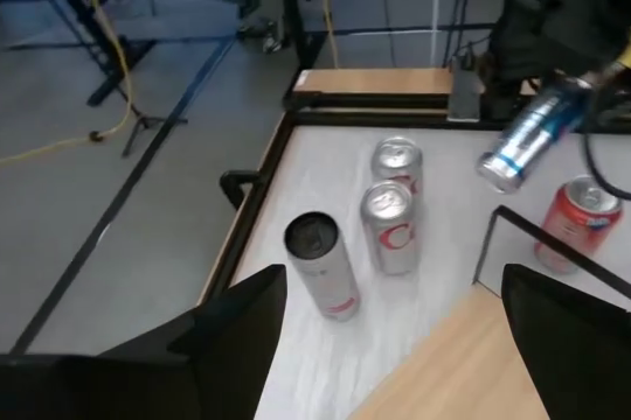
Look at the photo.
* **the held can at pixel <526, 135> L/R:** right
